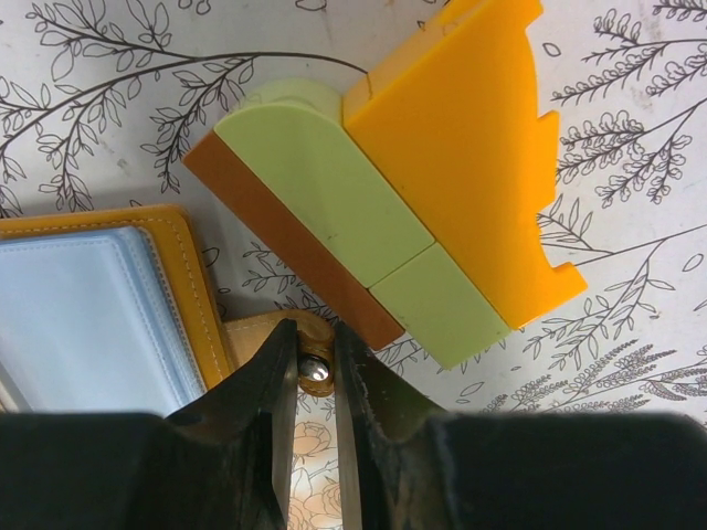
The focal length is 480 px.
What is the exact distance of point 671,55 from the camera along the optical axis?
117mm

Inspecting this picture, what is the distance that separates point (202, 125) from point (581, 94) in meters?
0.094

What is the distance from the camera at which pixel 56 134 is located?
12.1 centimetres

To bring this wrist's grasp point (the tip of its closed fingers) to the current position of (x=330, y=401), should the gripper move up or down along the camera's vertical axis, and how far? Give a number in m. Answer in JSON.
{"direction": "down", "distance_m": 0.029}

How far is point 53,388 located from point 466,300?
13.7 cm

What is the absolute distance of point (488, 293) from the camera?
110 millimetres

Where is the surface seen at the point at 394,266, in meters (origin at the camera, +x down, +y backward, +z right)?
(0.000, -0.106, 0.009)

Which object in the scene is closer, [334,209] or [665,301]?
[334,209]

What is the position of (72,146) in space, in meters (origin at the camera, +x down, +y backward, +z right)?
(-0.032, -0.122, -0.075)

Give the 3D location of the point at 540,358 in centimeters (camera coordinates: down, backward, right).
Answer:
(3.1, -16.1, 6.1)

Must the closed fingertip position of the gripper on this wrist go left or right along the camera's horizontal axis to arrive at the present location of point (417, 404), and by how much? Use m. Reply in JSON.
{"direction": "right", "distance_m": 0.023}

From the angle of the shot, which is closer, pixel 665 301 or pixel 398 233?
pixel 398 233

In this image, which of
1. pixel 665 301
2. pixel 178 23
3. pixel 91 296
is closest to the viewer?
pixel 178 23

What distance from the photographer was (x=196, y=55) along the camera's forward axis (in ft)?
0.370

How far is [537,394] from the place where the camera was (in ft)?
0.556

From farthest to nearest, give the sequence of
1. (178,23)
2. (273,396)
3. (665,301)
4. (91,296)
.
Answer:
(665,301)
(91,296)
(178,23)
(273,396)

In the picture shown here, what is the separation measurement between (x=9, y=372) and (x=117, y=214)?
7.4 centimetres

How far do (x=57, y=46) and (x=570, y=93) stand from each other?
0.411ft

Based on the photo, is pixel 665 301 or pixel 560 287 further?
pixel 665 301

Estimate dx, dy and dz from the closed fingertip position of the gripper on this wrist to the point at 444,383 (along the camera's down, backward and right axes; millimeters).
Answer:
(21, -17, 43)

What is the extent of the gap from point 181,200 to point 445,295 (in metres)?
0.076

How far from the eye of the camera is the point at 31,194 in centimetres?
12.9

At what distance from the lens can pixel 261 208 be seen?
0.098 meters

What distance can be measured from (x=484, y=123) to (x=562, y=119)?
43 millimetres

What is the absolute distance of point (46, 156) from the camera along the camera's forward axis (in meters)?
0.124

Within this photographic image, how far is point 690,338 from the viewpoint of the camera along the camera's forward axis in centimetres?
15.8

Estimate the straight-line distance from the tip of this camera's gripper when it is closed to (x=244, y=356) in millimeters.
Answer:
26
